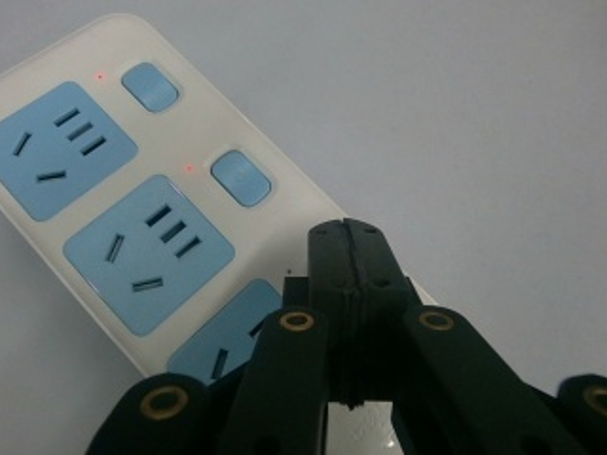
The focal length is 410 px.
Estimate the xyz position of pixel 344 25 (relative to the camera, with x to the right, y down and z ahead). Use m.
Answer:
(0.018, -0.090, 0.183)

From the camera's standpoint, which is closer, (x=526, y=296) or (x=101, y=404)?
(x=101, y=404)

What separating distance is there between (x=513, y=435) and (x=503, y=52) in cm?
19.1

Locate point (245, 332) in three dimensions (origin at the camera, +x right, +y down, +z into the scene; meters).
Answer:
(-0.015, 0.028, 0.110)

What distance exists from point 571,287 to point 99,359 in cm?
17.1

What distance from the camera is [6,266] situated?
134mm

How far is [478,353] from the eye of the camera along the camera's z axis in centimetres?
6.0

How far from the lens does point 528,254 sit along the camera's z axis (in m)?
0.16

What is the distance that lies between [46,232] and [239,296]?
0.06 meters

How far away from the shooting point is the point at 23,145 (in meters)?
0.12

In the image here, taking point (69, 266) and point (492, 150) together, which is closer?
point (69, 266)

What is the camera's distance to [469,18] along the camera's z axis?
193mm

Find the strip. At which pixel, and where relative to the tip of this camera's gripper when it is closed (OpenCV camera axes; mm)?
[44, 228], offset (-80, -7, -3)

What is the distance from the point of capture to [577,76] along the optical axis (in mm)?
190

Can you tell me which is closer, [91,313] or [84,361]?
[91,313]

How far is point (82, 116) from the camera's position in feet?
0.40

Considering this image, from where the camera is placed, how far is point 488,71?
7.28 inches

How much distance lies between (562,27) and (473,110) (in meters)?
0.07
